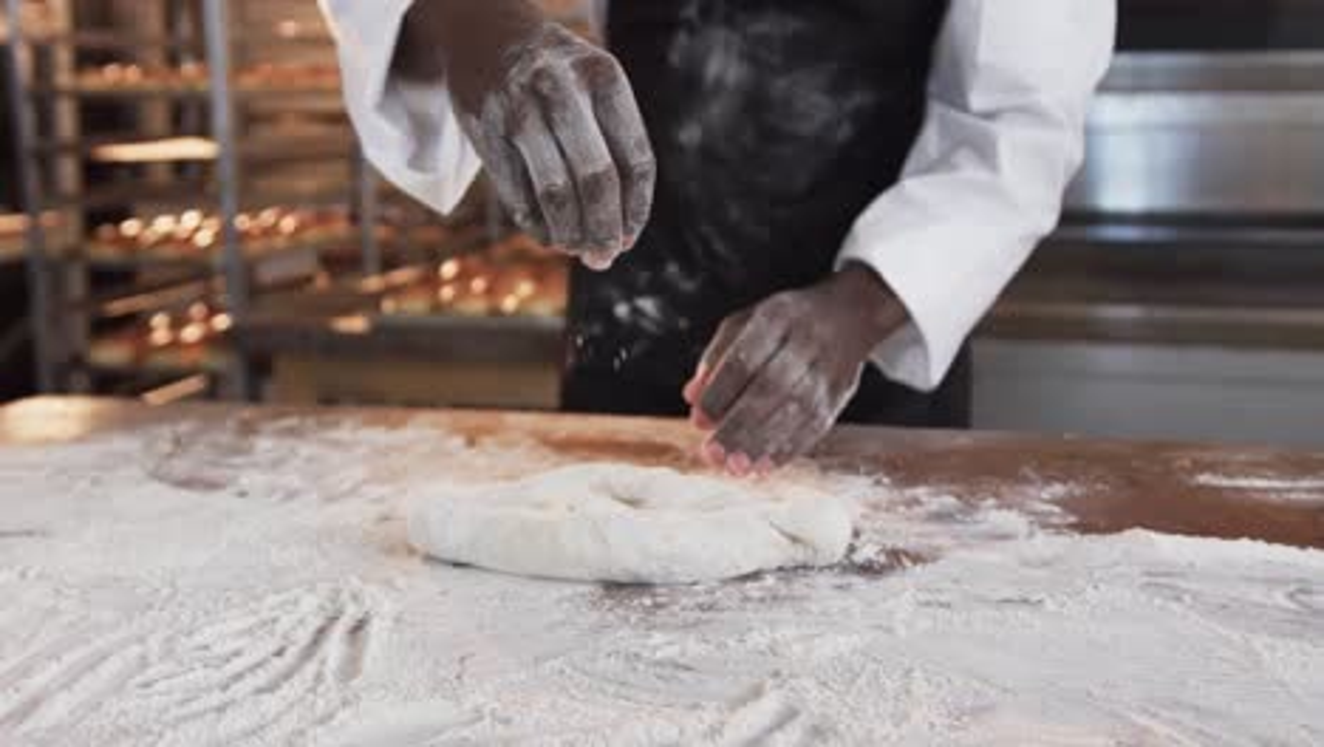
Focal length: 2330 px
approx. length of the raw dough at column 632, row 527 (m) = 0.26
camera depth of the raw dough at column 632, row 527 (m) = 1.38
